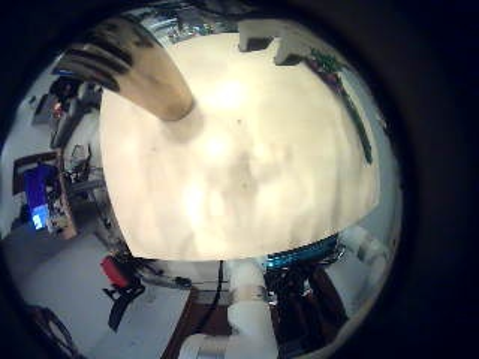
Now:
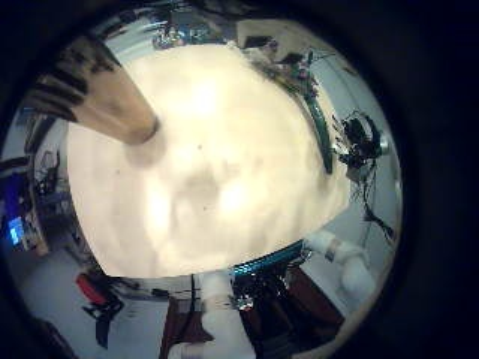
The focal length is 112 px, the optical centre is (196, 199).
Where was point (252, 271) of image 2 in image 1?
[284, 265]
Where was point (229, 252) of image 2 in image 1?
[266, 237]
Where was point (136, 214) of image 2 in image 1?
[172, 191]
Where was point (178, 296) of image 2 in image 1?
[200, 287]
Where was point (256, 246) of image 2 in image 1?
[296, 234]
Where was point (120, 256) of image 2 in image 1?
[150, 235]
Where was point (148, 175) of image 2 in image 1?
[184, 153]
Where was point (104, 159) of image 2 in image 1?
[140, 138]
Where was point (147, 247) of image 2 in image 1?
[180, 226]
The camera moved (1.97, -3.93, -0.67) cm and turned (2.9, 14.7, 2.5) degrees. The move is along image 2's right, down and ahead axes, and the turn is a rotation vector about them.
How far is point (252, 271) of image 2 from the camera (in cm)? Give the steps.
In image 1: (284, 265)
Lens distortion: too large to triangulate
Depth by eye ≈ 33.9 cm
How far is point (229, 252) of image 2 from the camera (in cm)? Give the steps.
In image 1: (266, 237)
Lens distortion: too large to triangulate
Depth by eye ≈ 26.2 cm
